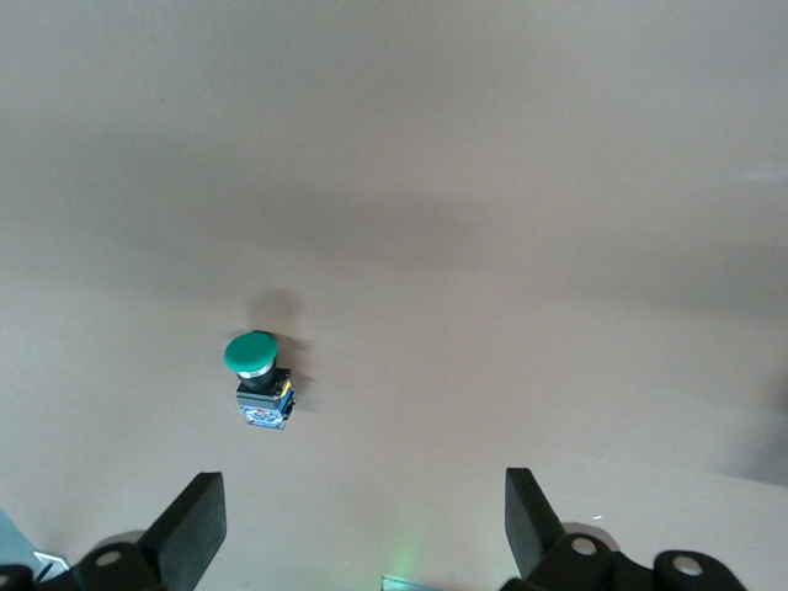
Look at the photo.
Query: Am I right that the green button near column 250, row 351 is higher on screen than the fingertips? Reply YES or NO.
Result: YES.
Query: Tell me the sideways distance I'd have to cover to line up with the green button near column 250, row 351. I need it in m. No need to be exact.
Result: From here, 0.10 m to the left.
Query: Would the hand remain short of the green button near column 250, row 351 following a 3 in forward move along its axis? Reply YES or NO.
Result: YES.
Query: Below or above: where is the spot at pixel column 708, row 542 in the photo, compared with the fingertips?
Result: In the photo, the spot at pixel column 708, row 542 is below the fingertips.
